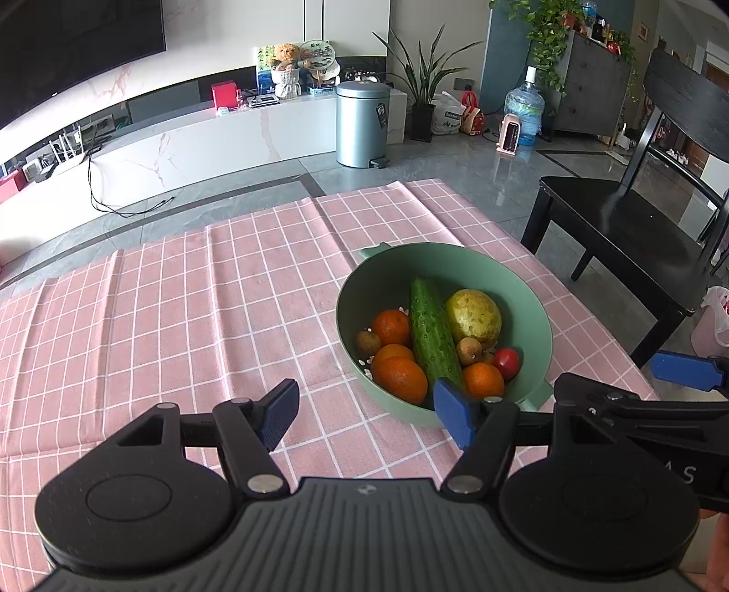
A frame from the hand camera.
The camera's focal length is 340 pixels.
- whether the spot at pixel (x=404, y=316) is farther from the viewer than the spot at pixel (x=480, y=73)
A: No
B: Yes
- A
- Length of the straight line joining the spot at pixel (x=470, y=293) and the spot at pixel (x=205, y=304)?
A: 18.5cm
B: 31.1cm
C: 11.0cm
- B
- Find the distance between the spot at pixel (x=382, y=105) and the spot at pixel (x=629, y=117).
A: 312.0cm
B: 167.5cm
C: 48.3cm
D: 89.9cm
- A
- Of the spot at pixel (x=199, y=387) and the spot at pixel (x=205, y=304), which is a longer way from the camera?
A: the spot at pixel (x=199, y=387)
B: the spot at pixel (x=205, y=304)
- B
